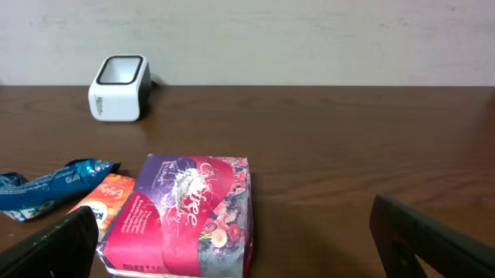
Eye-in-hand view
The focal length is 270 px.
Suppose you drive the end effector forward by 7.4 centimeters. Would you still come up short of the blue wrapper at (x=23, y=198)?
Yes
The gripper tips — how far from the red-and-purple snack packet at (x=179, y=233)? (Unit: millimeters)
139 millimeters
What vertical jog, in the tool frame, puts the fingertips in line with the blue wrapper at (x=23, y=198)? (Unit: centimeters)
11.0 centimeters down
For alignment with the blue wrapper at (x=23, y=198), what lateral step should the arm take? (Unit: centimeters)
20.8 centimeters left
